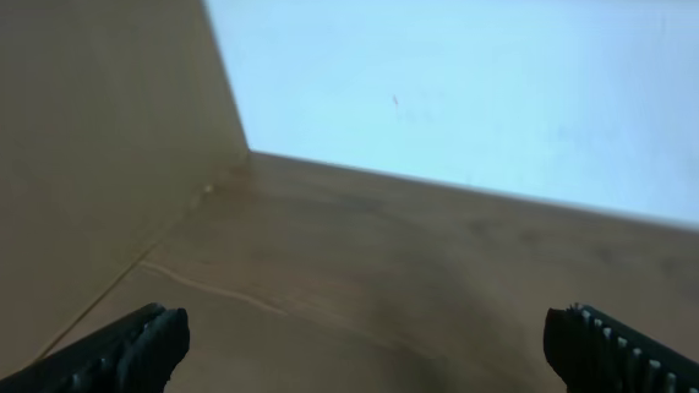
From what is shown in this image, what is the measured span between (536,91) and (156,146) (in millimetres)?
617

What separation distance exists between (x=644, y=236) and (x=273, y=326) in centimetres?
61.2

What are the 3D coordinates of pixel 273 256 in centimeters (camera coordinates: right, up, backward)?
(-12.5, -9.9, -67.2)

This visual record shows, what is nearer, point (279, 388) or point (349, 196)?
point (279, 388)

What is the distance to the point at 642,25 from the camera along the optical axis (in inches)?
19.23

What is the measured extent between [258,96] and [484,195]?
19.10 inches

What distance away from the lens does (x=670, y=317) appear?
0.523 m

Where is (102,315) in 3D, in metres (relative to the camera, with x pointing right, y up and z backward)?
(-0.368, -0.177, -0.610)

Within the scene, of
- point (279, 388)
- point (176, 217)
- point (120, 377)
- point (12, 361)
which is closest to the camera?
point (120, 377)

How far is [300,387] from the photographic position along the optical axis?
1.647 feet

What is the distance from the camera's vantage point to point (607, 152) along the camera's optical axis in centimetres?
60.4

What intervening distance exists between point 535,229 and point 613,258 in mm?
123

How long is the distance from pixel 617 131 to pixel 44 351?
89.0 centimetres

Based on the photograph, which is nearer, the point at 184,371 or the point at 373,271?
the point at 184,371

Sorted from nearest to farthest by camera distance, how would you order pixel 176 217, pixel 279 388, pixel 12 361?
pixel 279 388
pixel 12 361
pixel 176 217

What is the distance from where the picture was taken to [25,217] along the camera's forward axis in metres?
0.512

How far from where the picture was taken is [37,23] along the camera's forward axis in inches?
18.65

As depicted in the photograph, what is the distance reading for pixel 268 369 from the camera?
1.718 feet

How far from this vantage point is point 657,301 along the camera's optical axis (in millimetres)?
542

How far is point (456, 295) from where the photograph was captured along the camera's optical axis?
58.2cm

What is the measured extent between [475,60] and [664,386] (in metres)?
0.605

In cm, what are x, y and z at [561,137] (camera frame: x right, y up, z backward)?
(34.1, 9.5, -61.9)

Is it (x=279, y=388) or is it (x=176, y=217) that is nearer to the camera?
(x=279, y=388)
